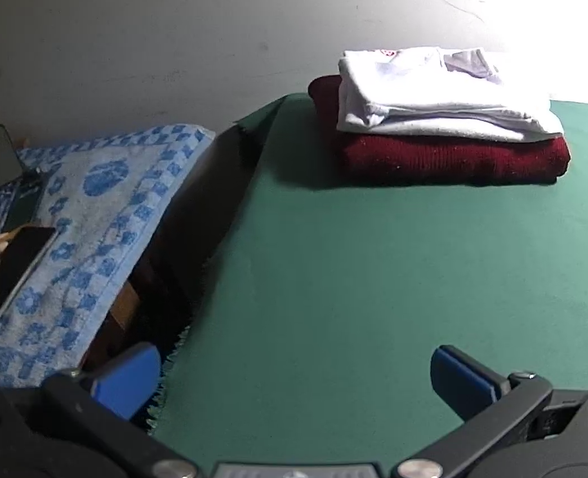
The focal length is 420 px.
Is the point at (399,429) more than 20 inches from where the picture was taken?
Nope.
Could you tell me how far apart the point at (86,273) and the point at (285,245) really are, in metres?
0.217 metres.
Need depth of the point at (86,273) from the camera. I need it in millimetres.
411 millimetres.
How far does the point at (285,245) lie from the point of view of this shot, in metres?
0.396 metres.
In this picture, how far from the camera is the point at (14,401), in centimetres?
7.8 centimetres.
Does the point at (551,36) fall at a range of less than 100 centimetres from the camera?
Yep.
